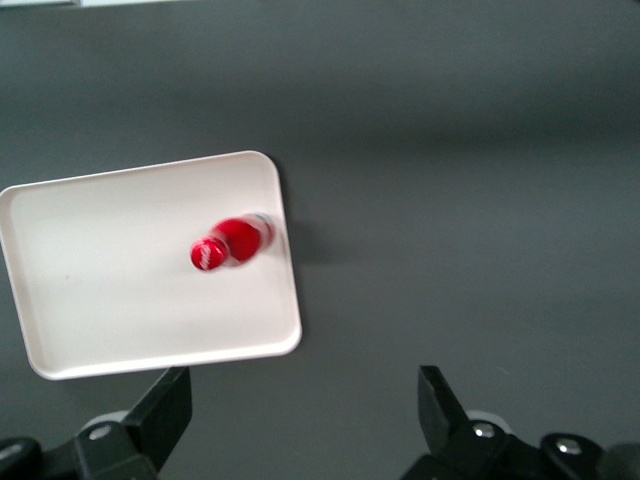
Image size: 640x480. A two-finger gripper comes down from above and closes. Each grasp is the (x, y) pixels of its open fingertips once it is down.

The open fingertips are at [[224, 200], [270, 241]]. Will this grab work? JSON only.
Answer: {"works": false, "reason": "misses"}

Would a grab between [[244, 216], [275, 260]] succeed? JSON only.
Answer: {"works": false, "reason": "misses"}

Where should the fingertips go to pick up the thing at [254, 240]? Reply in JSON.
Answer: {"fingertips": [[200, 224], [245, 267]]}

